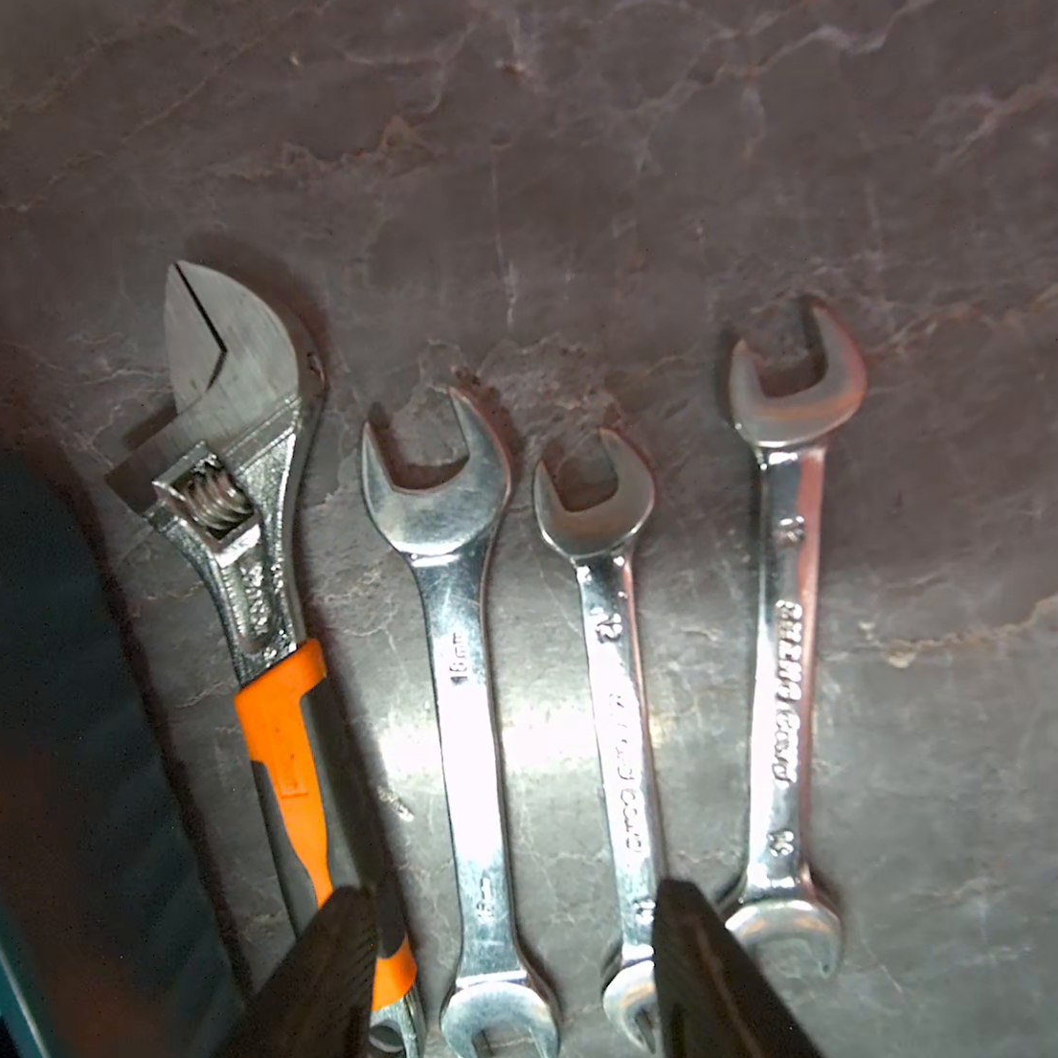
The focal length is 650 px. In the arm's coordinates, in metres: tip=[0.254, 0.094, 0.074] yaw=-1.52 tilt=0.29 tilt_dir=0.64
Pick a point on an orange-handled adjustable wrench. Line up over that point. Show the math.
Orange-handled adjustable wrench: at (285, 731)
Going straight down, the gripper lands at: (555, 718)
Gap right in the image ≈ -0.064 m
Gap up in the image ≈ -0.002 m
Image right, in the arm's axes = (cos(yaw), sin(yaw)) = (cos(-1.52), sin(-1.52)) = (0.051, -0.999)
Image up, in the arm's axes = (-sin(yaw), cos(yaw)) = (0.999, 0.051)
Move = gap right × image right + gap up × image up = -0.064 × (0.051, -0.999) + (-0.002) × (0.999, 0.051) = (-0.005, 0.064) m
Goal = tip + move = (0.254, 0.094) + (-0.005, 0.064) = (0.249, 0.158) m
Length of the move = √((-0.005)² + 0.064²) = 0.064 m
Lined up before moving (within 0.02 m)? 0.064 ≥ 0.02, so no
